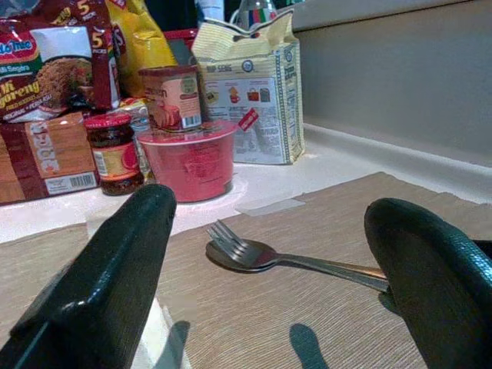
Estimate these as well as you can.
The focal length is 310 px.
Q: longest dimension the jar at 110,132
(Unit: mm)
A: 111 mm
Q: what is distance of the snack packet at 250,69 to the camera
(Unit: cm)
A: 43.3 cm
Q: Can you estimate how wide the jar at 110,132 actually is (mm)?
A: 54 mm
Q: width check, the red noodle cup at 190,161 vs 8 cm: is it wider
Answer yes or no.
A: Yes
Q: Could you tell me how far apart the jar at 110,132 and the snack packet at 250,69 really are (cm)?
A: 20.8 cm
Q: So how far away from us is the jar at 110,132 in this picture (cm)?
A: 40.8 cm
